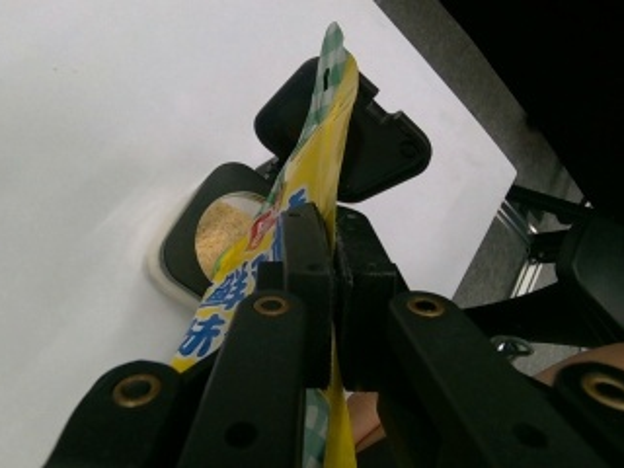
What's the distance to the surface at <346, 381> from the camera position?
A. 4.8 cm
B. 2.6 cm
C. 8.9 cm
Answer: C
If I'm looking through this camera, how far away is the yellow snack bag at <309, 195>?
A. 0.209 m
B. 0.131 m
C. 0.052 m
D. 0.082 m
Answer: B
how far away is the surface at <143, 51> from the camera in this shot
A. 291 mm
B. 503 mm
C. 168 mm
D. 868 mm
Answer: A
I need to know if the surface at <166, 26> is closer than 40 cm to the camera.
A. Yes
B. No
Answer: A
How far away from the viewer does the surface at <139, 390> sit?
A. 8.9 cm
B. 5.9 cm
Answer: B
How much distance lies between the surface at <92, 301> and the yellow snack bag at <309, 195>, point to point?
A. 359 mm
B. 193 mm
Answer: B
